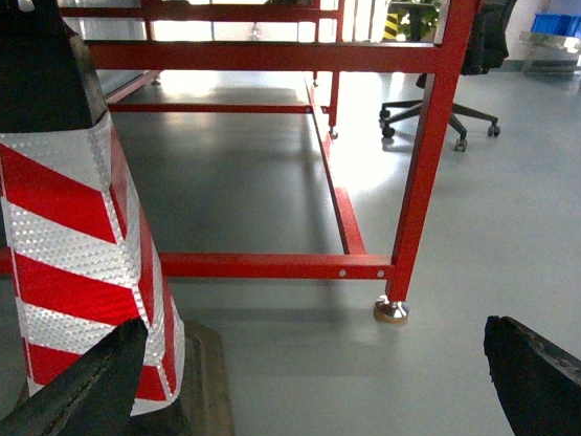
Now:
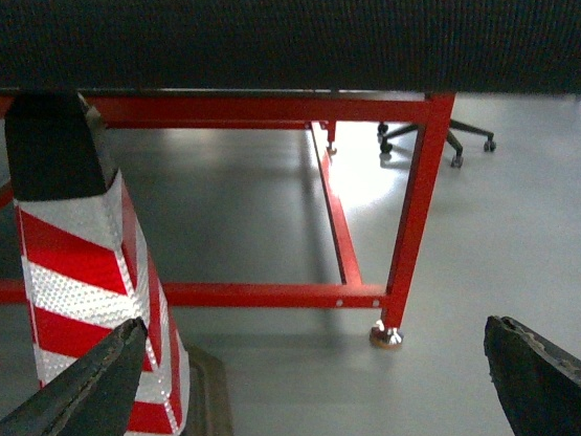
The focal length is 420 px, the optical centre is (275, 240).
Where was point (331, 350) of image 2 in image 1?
[333, 324]
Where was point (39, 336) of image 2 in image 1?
[20, 288]
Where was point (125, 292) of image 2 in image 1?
[113, 240]
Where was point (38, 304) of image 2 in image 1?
[19, 251]
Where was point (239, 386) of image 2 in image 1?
[237, 358]
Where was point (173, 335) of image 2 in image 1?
[167, 299]
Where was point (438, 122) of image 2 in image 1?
[447, 74]
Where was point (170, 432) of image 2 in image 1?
[163, 398]
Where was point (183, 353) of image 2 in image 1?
[178, 320]
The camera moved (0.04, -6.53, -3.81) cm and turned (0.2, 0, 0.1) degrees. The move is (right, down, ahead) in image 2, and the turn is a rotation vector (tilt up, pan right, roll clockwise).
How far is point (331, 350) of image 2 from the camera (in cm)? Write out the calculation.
Match in image 1: (333, 324)
Lens distortion: small
With the camera's turn undone = (333, 324) rotated by (-0.2, 0, -0.1) degrees = (333, 325)
Disparity in y = 325 - 350 = -25 px
Pixels from centre = 325 - 240 = 85 px
Depth = (focal length × move down - pixels from centre × move ahead) / disparity = (420 × (-6.53) - 85 × (-3.81)) / (-25) = (-2742.6 - (-323.85)) / (-25) = -2418.75 / (-25) = 96.8 cm
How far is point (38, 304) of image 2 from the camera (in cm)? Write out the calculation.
Match in image 1: (19, 251)
Lens distortion: small
With the camera's turn undone = (19, 251) rotated by (-0.2, 0, -0.1) degrees = (19, 253)
Disparity in y = 253 - 304 = -51 px
Pixels from centre = 253 - 240 = 13 px
Depth = (focal length × move down - pixels from centre × move ahead) / disparity = (420 × (-6.53) - 13 × (-3.81)) / (-51) = (-2742.6 - (-49.53)) / (-51) = -2693.07 / (-51) = 52.8 cm
